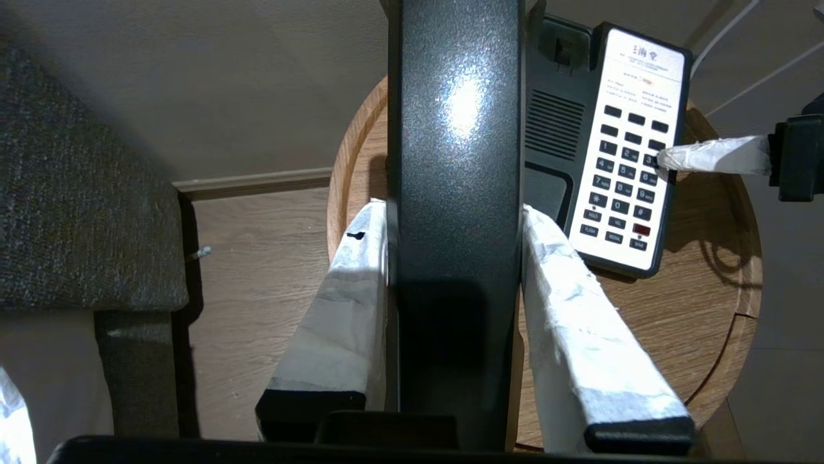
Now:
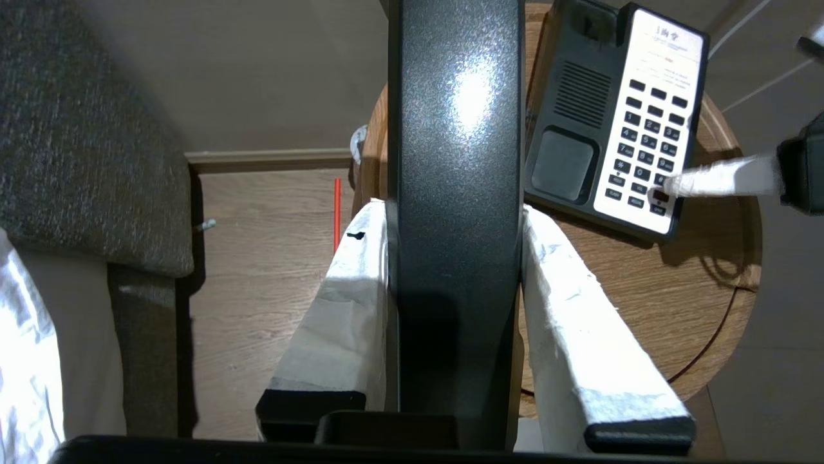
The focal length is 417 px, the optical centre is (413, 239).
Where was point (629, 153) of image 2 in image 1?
[606, 185]
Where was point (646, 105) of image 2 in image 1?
[623, 132]
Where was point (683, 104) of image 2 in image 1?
[664, 129]
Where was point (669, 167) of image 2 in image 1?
[650, 198]
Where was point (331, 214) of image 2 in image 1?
[326, 234]
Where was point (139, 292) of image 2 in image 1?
[130, 333]
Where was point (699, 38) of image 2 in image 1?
[680, 56]
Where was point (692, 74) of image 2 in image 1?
[673, 95]
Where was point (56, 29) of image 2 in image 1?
[16, 88]
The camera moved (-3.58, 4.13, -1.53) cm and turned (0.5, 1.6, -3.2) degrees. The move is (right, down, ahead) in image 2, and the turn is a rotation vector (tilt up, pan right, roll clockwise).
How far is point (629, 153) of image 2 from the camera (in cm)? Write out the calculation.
Same point in image 1: (606, 185)
Lens distortion: small
With the camera's turn undone = (606, 185) rotated by (-0.5, -1.6, 3.2) degrees = (594, 200)
Shift in y = 200 − 153 = 47 px
Pixels from centre = 200 − 239 = -39 px
Depth = (focal length × move down − pixels from centre × move ahead) ÷ shift = (417 × 4.13 − (-39) × (-1.53)) ÷ 47 = (1722.21 − 59.67) ÷ 47 = 1662.54 ÷ 47 = 35.4 cm
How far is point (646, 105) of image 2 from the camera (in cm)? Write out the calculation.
Same point in image 1: (623, 132)
Lens distortion: small
With the camera's turn undone = (623, 132) rotated by (-0.5, -1.6, 3.2) degrees = (614, 149)
Shift in y = 149 − 105 = 44 px
Pixels from centre = 149 − 239 = -90 px
Depth = (focal length × move down − pixels from centre × move ahead) ÷ shift = (417 × 4.13 − (-90) × (-1.53)) ÷ 44 = (1722.21 − 137.7) ÷ 44 = 1584.51 ÷ 44 = 36.0 cm
